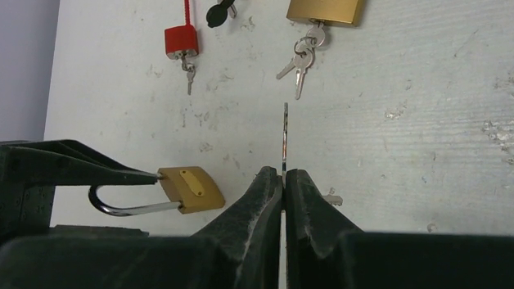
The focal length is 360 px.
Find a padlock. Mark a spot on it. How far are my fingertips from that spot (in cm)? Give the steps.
Where the fingertips would meet: pixel (283, 174), depth: about 14.9 cm
Padlock: pixel (187, 184), depth: about 33.4 cm
Forward = object depth - fingertip depth = 33.4 - 14.9 = 18.5 cm
Right of the fingertips: about -9.3 cm
Down from the fingertips: about 3.3 cm
Total distance = sqrt(forward^2 + right^2 + down^2) = sqrt(18.5^2 + (-9.3)^2 + 3.3^2) = 21.0 cm
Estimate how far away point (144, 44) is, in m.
0.473
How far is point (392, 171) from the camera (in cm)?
25.1
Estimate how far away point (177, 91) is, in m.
0.416
